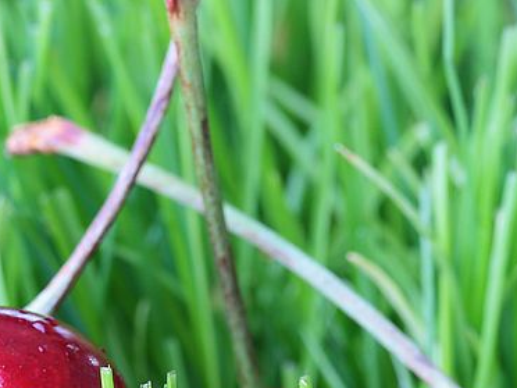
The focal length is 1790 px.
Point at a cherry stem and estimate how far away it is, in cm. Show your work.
Location: (116, 194)
Endpoints: (46, 313), (174, 43)
Size in pixels = sqrt((174 - 46)**2 + (313 - 43)**2) = 299 px
True size ~ 2.1 cm
Distance = focal length * true size / size in pixels = 1790 * 2.1 / 299 = 12.6 cm
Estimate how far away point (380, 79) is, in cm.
15.6
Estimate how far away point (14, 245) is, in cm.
14.1
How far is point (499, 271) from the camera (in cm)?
13.6
